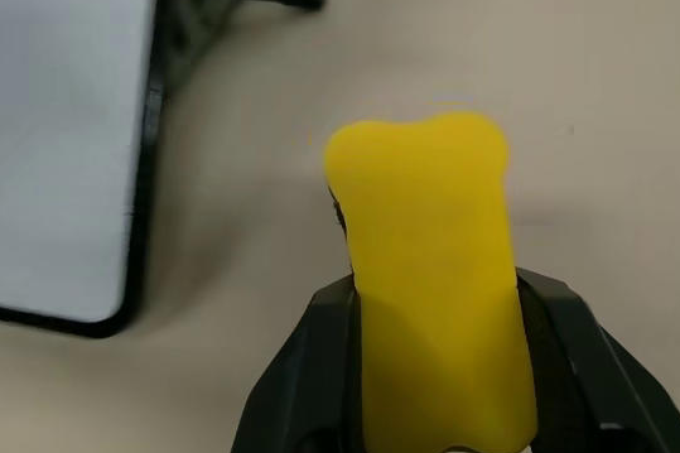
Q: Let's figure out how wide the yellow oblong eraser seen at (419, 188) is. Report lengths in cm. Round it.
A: 3 cm
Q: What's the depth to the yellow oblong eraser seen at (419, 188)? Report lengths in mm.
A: 92 mm
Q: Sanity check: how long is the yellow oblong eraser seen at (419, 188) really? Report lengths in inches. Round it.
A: 2 in
